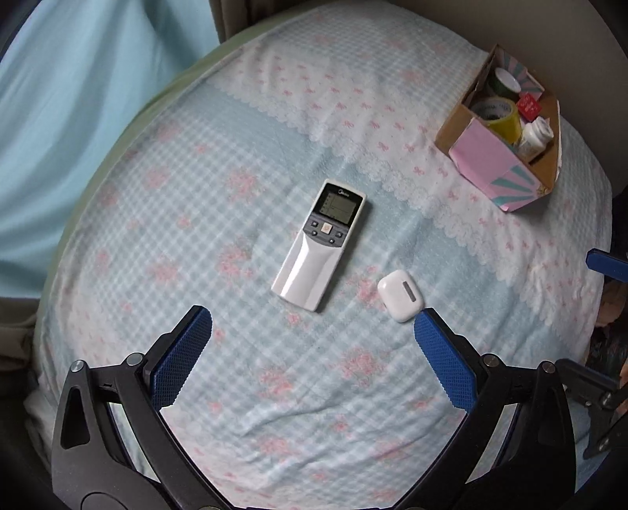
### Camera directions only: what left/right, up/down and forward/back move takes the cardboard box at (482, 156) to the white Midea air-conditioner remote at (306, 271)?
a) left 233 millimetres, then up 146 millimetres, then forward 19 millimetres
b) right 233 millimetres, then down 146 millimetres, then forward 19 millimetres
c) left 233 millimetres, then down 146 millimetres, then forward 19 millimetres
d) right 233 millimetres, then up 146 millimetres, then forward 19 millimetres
c

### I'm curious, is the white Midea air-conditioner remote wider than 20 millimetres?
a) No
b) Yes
b

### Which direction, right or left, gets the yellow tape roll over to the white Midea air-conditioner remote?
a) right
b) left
b

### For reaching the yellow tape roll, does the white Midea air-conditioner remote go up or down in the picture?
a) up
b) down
a

